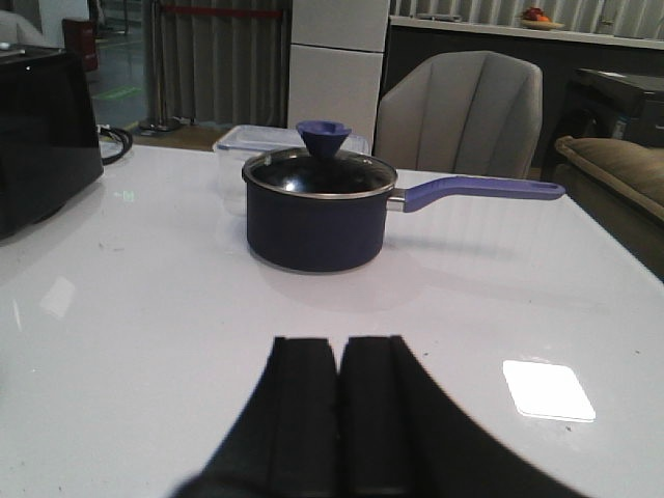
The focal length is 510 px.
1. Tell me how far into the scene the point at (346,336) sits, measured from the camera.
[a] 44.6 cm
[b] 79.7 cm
a
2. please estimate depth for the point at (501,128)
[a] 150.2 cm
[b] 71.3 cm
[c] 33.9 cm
a
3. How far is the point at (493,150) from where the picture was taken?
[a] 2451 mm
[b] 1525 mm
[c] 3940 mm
b
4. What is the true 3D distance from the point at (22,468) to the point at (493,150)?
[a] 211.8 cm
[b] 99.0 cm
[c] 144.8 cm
c
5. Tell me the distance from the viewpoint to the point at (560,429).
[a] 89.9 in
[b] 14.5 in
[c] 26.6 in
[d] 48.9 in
b
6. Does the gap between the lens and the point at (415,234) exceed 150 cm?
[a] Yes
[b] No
b
